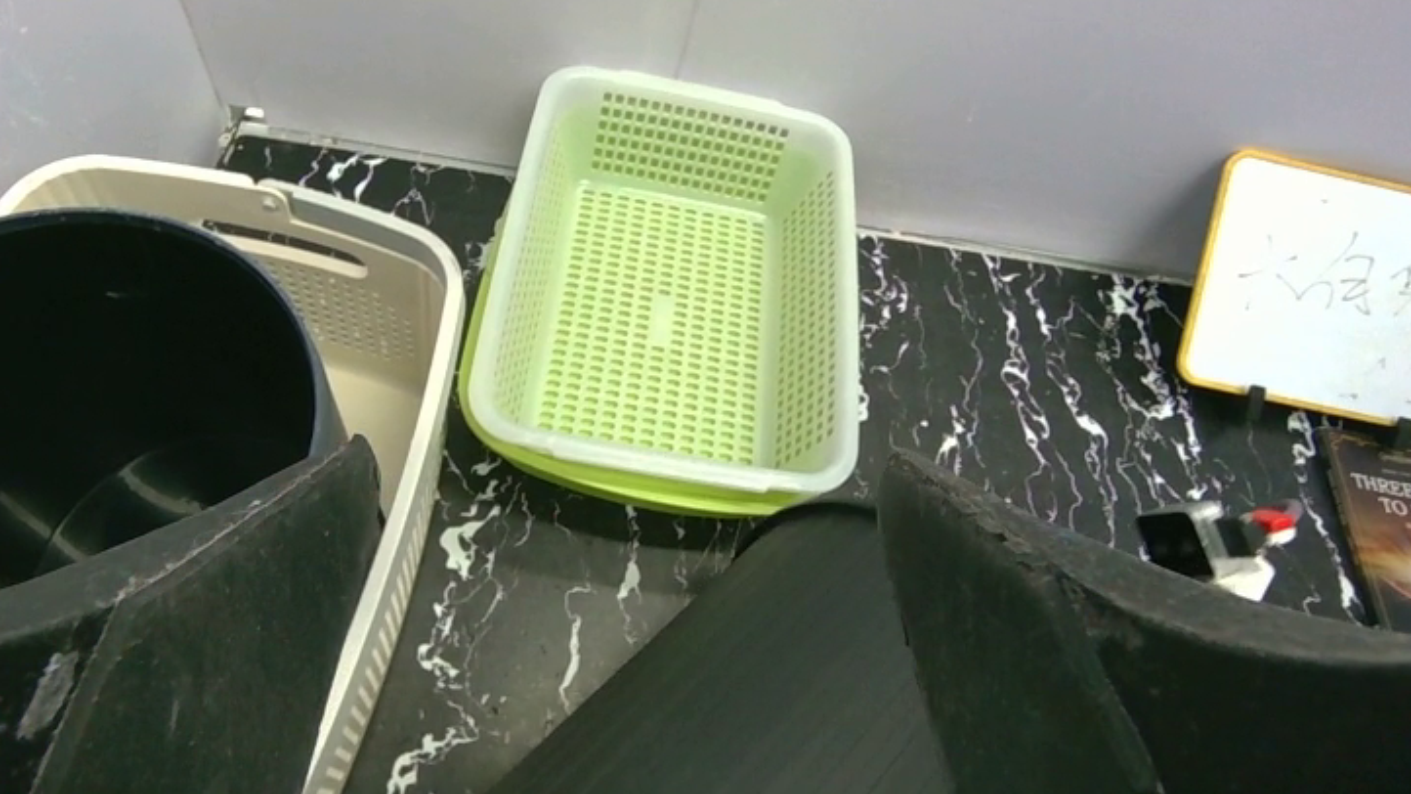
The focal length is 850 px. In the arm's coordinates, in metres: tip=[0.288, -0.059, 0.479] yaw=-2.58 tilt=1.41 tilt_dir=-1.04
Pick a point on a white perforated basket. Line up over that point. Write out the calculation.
White perforated basket: pixel (366, 268)
Spot straight below the gripper: (510, 742)
Gap right in the image ~ -0.117 m
Gap up in the image ~ 0.261 m
Image right, in the arm's axes = (cos(yaw), sin(yaw)) = (cos(-2.58), sin(-2.58)) = (-0.846, -0.533)
Image up, in the arm's axes = (-sin(yaw), cos(yaw)) = (0.533, -0.846)
Move = gap right * image right + gap up * image up = -0.117 * (-0.846, -0.533) + 0.261 * (0.533, -0.846) = (0.238, -0.158) m
Target = tip + move = (0.288, -0.059) + (0.238, -0.158) = (0.526, -0.217) m
Distance to move = sqrt(0.238**2 + (-0.158)**2) = 0.286 m
Lined up already (within 0.02 m)? 0.286 >= 0.02, so no
